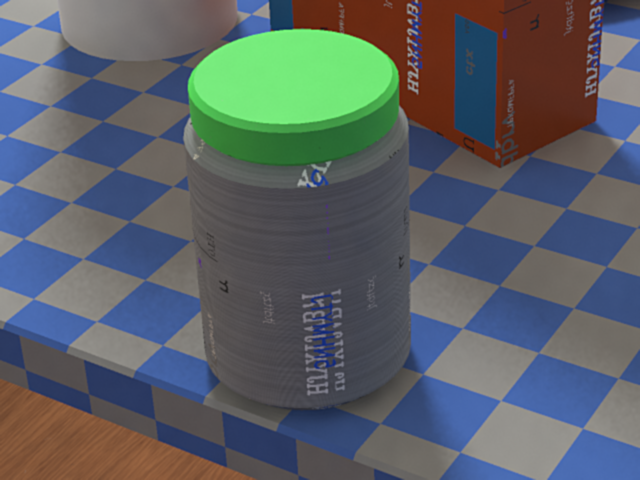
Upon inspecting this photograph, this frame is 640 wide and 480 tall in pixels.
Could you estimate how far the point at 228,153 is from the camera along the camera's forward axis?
0.504 meters

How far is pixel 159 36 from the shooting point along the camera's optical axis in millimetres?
770

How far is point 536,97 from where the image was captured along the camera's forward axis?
2.219 ft

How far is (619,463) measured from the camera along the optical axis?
0.528 m

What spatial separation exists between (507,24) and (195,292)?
0.163 metres

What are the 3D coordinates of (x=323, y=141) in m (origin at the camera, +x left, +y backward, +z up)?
(-0.001, -0.495, 0.030)

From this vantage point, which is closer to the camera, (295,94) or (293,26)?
(295,94)

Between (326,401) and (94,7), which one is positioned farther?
(94,7)

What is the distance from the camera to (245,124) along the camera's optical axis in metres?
0.495

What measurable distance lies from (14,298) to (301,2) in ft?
0.708

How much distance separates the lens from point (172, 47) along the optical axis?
0.775 meters

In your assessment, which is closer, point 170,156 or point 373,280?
point 373,280

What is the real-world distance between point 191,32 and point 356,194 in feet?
0.954

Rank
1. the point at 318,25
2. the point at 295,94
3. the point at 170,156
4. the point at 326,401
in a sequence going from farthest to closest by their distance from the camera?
the point at 318,25, the point at 170,156, the point at 326,401, the point at 295,94

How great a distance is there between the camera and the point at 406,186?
53.1 cm

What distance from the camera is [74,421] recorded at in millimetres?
1887

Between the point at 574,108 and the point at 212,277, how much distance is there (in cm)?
22.6

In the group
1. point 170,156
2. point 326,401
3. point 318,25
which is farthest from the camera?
point 318,25

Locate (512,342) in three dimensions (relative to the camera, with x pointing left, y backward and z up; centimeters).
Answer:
(-6.9, -58.3, -3.7)

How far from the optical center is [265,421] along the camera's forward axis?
553 mm

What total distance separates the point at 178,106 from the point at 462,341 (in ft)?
0.704

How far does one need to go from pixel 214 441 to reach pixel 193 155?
0.112 meters

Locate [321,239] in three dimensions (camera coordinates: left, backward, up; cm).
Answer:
(0.0, -51.1, 0.0)
